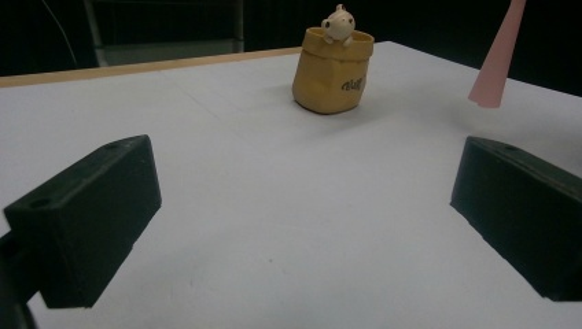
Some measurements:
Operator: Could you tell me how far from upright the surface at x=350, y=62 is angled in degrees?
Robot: 3
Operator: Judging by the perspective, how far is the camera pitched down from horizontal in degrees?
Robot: 35
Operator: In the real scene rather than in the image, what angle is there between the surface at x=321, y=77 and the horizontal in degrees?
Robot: 82
